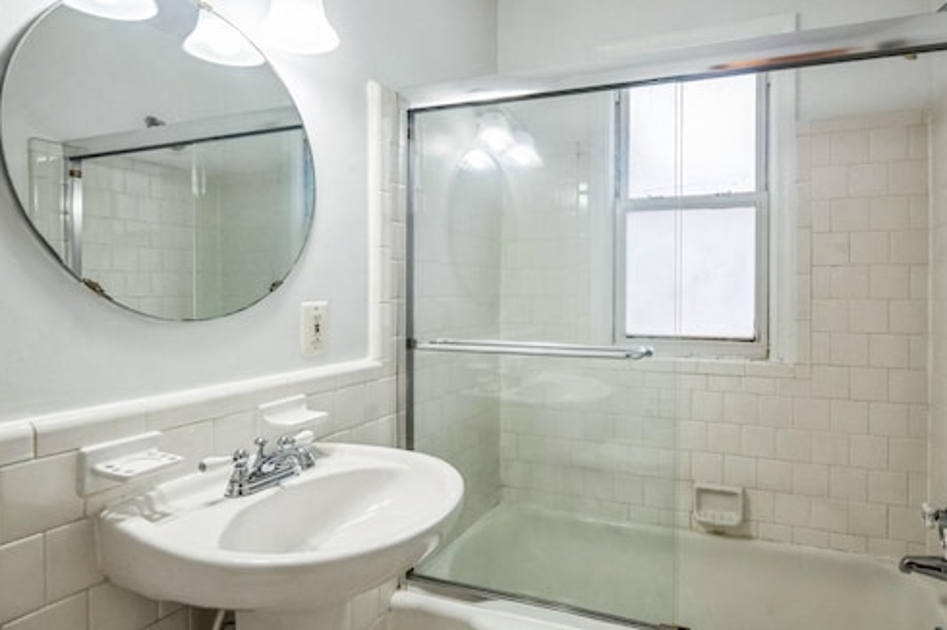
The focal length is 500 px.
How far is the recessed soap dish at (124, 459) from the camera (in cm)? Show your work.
Opposite edges: (78, 492), (183, 456)
True span ≈ 18.1 cm
Span in the image = sqrt((183 - 78)^2 + (492 - 456)^2) = 111 px
Depth = focal length * true span / span in the image = 500 * 18.1 / 111 = 81.5 cm
